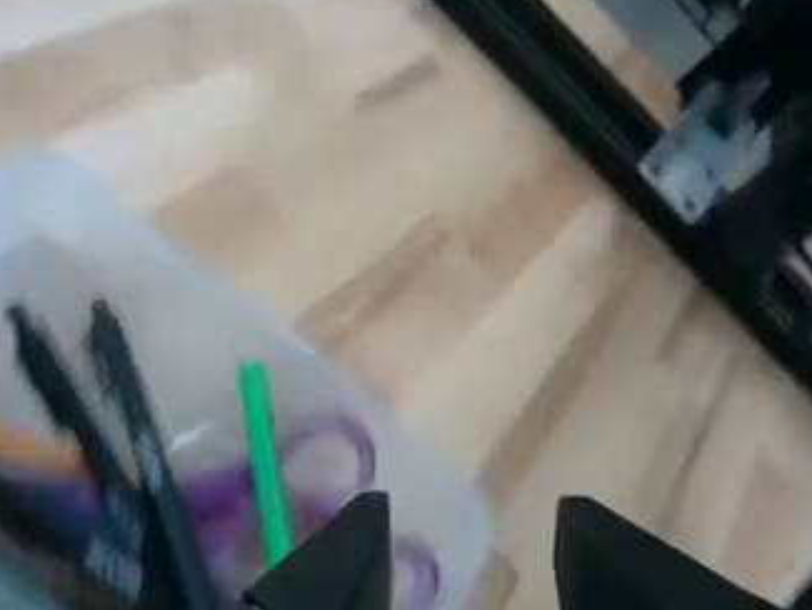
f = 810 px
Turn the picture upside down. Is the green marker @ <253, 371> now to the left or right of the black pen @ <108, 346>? left
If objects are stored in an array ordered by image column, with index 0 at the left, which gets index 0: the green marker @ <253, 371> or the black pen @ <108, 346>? the black pen
